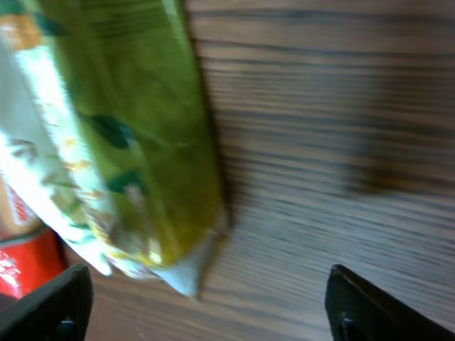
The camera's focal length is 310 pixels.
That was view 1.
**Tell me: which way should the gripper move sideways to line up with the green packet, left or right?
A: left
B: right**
A

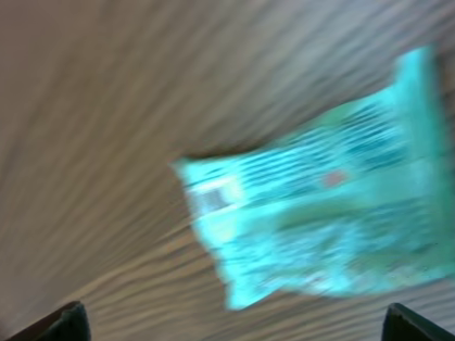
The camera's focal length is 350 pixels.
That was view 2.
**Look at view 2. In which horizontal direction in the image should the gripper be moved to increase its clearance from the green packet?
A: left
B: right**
A

